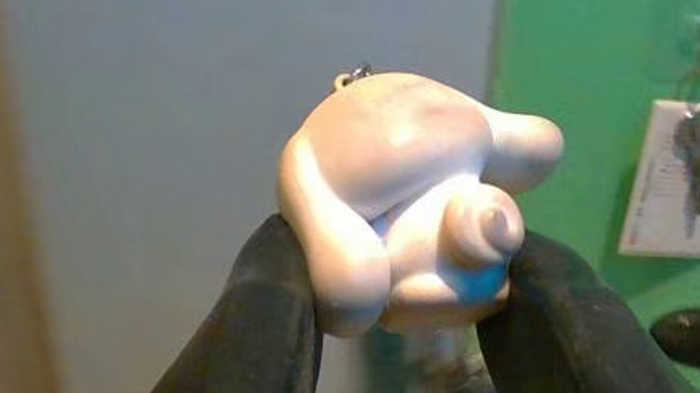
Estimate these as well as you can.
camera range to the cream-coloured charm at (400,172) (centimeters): 8.6
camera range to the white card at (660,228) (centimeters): 35.2
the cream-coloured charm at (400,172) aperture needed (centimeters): 3.4
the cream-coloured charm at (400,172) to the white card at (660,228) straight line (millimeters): 309
